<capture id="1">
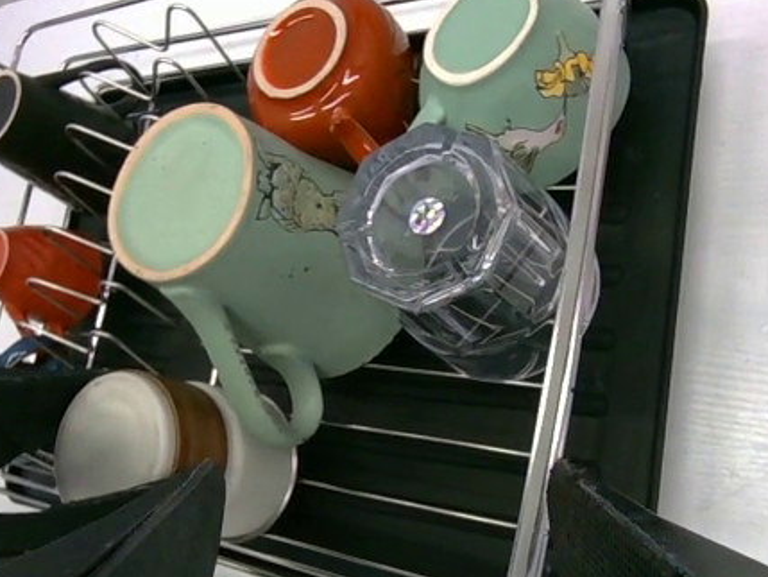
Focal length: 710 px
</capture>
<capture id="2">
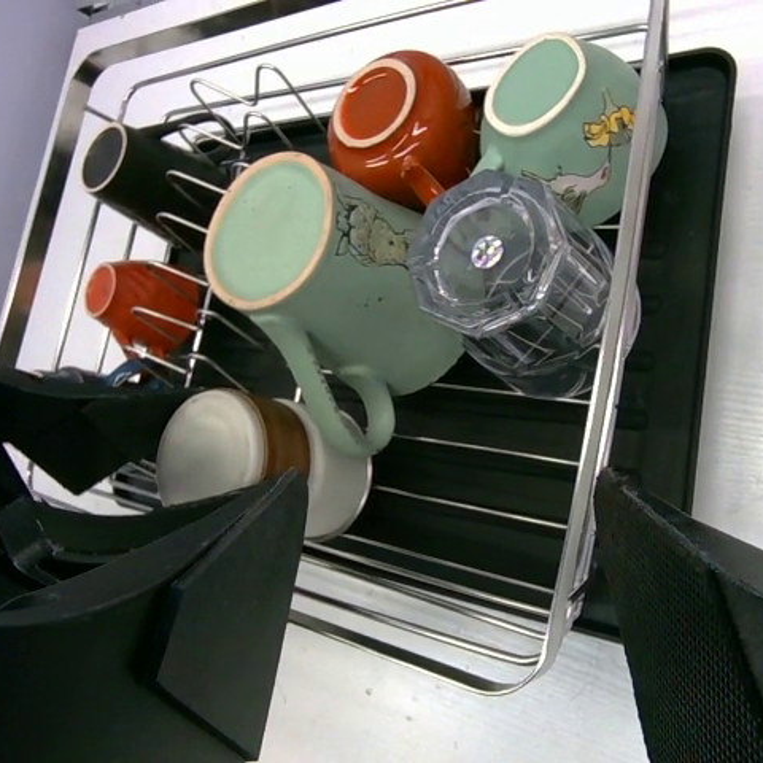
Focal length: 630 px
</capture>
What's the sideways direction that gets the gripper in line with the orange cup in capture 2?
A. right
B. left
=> B.
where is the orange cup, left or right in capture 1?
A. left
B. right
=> A.
